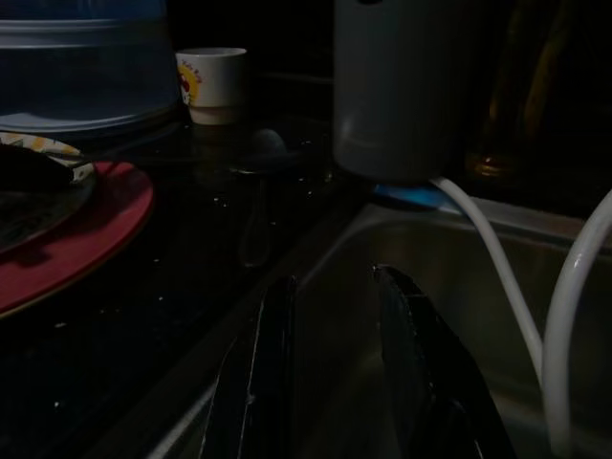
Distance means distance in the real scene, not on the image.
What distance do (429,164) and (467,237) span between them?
0.220 ft

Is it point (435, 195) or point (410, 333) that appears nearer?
point (410, 333)

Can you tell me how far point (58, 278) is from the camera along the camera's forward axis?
18.8 cm

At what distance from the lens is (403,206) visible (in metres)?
0.343

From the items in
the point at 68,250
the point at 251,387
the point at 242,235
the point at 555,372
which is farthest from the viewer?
the point at 242,235

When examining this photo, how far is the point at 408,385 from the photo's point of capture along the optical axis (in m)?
0.075

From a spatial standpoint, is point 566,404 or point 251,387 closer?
point 251,387

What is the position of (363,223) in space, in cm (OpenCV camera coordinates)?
(5.2, 0.2, 33.5)

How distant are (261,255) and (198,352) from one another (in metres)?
0.078

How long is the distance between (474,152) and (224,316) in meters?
0.263

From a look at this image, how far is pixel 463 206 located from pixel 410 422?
0.901ft

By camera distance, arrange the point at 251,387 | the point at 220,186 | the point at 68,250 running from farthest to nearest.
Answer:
1. the point at 220,186
2. the point at 68,250
3. the point at 251,387

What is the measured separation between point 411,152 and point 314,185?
0.088 m

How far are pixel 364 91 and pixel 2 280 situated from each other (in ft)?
0.864

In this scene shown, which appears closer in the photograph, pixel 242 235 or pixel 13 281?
pixel 13 281

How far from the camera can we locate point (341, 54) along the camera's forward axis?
0.308 m

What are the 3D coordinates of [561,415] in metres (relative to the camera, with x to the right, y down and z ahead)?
(0.123, 0.093, 0.182)

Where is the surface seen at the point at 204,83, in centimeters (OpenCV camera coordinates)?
(-12.1, -16.6, 46.6)

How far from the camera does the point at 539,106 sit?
31.4cm

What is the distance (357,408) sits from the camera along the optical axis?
35.0 centimetres

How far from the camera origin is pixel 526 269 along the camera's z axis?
0.986 feet

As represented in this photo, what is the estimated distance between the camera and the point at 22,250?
0.222 m

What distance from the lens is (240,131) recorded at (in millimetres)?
474
